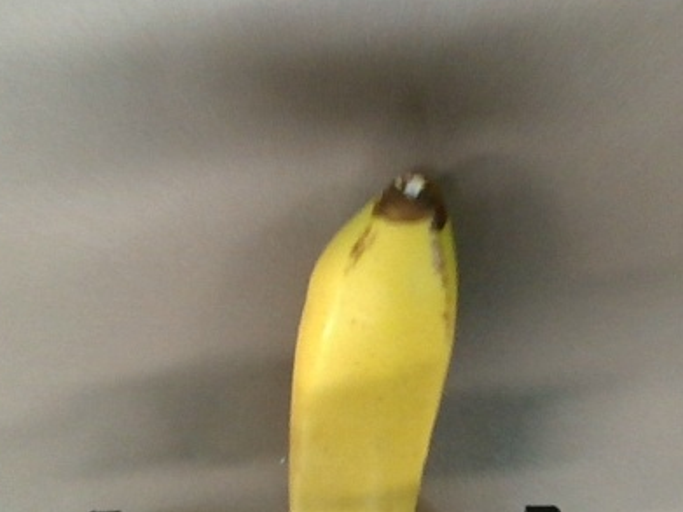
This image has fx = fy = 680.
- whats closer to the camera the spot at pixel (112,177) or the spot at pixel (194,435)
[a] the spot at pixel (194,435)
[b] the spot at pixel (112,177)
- b
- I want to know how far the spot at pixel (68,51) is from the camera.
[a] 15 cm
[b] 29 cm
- a
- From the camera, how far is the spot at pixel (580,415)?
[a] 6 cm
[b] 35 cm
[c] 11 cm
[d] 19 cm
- d
